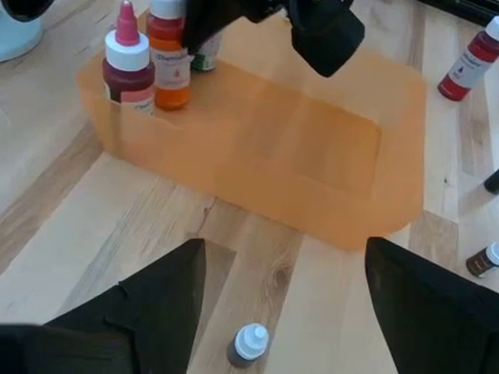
- If you counted objects on each side of the photo's vertical midline, which side's count, right or left, would leave out the small bottle located at (489, 43)?
- left
- Suppose a leash fixed at the camera lets a toy go as far as the small bottle located at (489, 43) at most. Could the toy get to the pink-capped bottle located at (128, 71)?
- yes
- If some code reports x(the pink-capped bottle located at (128, 71)) > x(the small bottle located at (489, 43)) for this photo, which way across the image, right or left, does its x-axis run?
- left
- Pushing it toward the image centre, which direction does the pink-capped bottle located at (128, 71) go: left or right?
- right
- Suppose a depth sensor read the pink-capped bottle located at (128, 71) as exactly as far away as the small bottle located at (489, 43), and the reading for the small bottle located at (489, 43) was accurate. Was the reading for the pink-capped bottle located at (128, 71) too low or too high?
- too high
